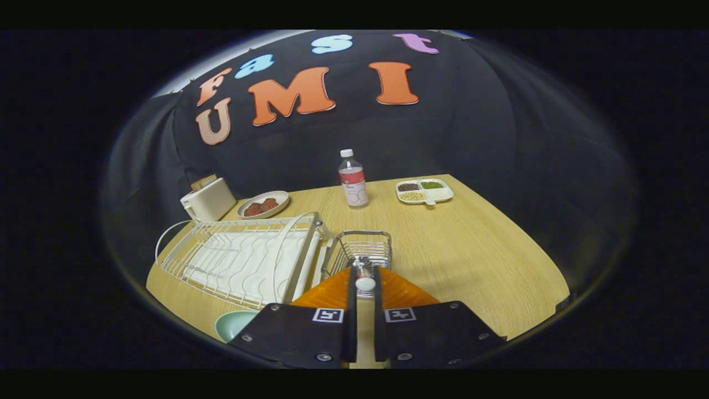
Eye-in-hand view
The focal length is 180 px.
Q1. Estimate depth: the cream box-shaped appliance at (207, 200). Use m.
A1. 0.475m

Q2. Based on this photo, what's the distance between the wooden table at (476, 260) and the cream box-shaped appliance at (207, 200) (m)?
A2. 0.792m

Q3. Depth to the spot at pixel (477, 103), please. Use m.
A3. 0.494m

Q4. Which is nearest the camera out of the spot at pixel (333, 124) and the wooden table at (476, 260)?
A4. the wooden table at (476, 260)

